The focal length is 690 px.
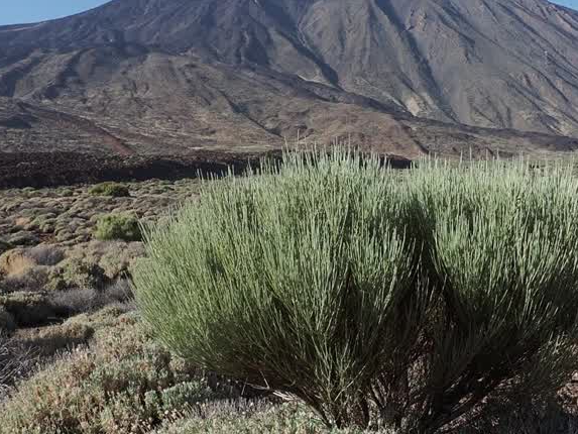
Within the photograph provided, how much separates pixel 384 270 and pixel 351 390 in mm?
665

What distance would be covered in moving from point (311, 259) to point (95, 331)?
602 centimetres

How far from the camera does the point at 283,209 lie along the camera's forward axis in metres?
3.34

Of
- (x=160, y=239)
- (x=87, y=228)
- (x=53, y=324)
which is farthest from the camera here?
(x=87, y=228)

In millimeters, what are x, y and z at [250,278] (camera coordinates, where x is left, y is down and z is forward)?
(169, 283, 3246)

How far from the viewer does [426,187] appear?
11.8ft

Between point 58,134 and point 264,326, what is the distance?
79756 mm

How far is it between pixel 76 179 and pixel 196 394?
36691mm

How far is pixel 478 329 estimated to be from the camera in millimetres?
3173

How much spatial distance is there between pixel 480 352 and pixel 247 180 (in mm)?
1520

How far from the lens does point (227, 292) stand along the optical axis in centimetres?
335

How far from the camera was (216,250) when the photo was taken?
3.44 m

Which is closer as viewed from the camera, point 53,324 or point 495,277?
point 495,277

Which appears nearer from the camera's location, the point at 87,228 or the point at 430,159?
the point at 430,159

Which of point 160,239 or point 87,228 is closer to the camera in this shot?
point 160,239

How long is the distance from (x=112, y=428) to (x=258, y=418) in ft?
5.39

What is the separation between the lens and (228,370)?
3.56m

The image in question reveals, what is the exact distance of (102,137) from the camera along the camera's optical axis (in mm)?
79771

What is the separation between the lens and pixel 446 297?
3350mm

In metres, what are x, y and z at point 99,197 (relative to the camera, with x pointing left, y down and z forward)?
(8.30, -0.86, 31.87)

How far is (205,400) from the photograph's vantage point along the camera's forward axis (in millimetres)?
5032

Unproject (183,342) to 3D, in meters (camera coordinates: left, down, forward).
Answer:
(0.53, 0.64, 3.63)

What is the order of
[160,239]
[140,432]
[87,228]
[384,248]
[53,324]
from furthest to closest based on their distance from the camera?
[87,228] → [53,324] → [140,432] → [160,239] → [384,248]
